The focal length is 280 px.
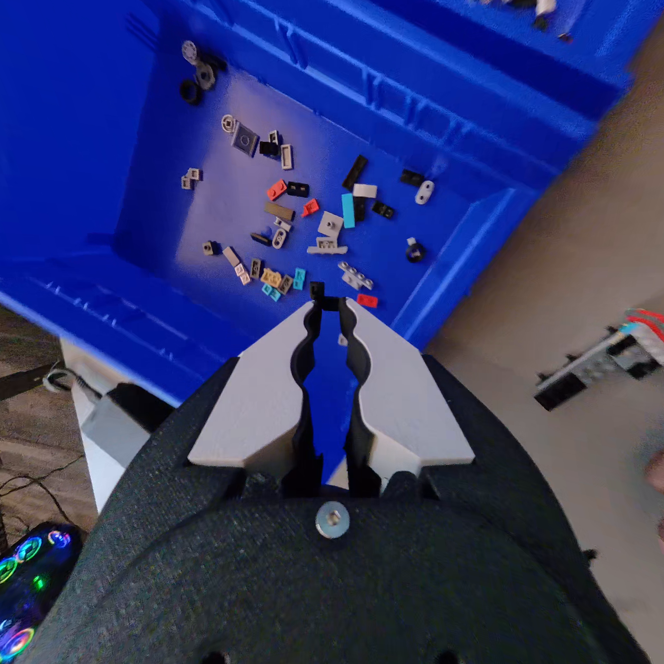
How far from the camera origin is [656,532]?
9.69 inches

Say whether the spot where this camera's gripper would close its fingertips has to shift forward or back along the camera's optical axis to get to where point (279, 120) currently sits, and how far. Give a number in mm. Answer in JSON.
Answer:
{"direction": "forward", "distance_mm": 54}

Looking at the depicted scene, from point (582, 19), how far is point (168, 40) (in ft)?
0.886

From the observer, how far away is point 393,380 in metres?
0.085

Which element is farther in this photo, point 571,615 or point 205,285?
point 205,285

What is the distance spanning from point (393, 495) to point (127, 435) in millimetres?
336

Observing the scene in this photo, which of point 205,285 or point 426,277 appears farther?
point 205,285

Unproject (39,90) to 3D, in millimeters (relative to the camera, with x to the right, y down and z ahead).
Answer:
(-175, -145, 167)

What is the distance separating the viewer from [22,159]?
17.7 cm

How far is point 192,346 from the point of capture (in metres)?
0.212

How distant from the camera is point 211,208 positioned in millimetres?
235

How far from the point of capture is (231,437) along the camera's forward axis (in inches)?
2.71

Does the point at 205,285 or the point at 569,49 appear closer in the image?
the point at 569,49

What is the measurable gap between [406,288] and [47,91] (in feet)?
0.867

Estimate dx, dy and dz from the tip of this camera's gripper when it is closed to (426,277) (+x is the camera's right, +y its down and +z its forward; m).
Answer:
(0.072, -0.025, 0.060)

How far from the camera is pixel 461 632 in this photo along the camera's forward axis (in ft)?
0.127

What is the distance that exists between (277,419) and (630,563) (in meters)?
0.395

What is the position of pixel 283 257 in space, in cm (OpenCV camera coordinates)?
(-4.1, -6.3, 23.5)

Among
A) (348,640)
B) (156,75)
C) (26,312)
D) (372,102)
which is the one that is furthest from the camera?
(156,75)

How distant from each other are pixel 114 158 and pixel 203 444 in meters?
0.268

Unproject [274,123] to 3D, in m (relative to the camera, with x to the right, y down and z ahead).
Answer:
(-0.043, -0.155, 0.207)

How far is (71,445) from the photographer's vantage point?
1564 mm

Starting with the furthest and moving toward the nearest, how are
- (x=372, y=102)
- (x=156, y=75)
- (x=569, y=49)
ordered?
(x=156, y=75) > (x=372, y=102) > (x=569, y=49)

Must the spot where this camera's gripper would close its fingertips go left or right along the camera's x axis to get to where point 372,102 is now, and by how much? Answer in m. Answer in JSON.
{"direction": "right", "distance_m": 0.022}

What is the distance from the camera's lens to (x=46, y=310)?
0.177 m

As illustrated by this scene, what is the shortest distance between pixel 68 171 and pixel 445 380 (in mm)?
285

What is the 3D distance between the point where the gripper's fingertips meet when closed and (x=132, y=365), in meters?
0.131
